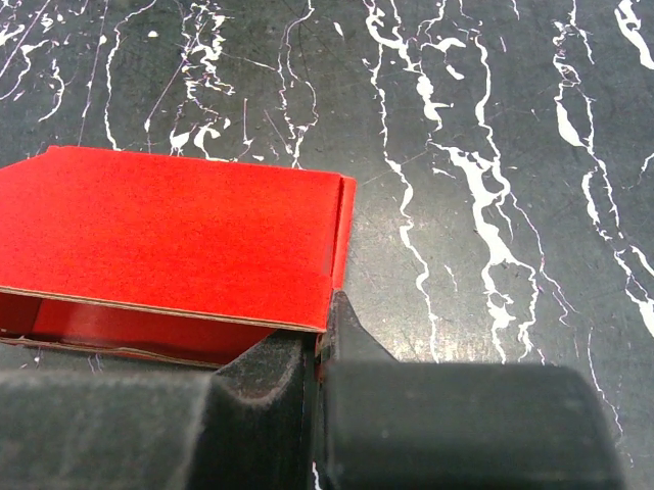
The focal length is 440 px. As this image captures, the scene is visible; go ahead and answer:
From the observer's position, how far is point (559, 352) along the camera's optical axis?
17.8 cm

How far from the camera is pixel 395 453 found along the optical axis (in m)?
0.03

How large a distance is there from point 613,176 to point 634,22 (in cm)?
10.9

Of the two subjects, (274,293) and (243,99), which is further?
(243,99)

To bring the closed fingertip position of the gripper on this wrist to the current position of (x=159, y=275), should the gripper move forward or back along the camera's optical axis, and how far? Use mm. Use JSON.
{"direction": "back", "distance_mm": 40}

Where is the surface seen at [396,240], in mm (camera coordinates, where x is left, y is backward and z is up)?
(-32, -198, 2)

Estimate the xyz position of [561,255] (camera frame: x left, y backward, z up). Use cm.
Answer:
(-10.5, -19.4, -0.5)

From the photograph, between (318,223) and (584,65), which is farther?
(584,65)

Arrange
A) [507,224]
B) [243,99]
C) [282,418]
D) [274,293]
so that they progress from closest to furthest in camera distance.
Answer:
[282,418], [274,293], [507,224], [243,99]

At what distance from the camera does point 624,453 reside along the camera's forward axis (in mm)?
162

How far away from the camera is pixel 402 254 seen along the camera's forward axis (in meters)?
0.20

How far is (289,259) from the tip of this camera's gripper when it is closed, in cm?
3.1

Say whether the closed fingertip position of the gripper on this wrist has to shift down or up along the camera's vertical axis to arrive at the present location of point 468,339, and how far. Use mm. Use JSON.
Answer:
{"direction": "down", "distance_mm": 20}

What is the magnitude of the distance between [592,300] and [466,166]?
0.270ft

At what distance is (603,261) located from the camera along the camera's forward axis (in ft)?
0.63

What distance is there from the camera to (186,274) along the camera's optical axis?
0.11 metres

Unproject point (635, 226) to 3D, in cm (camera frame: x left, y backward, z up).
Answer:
(-14.4, -19.9, 0.9)

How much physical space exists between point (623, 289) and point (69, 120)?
0.27 m

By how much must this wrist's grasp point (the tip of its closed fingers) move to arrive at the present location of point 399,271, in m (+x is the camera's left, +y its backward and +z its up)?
(-0.033, -0.043, 0.008)

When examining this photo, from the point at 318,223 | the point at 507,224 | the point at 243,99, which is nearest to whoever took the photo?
the point at 318,223

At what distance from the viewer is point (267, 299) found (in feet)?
0.35

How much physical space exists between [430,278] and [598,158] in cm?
10.8

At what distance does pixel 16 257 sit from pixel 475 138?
0.19 m

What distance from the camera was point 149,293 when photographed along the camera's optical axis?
0.334 ft

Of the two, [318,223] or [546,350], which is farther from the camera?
[546,350]

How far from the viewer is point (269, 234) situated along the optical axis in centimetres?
13.7

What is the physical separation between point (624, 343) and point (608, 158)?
9.2 cm
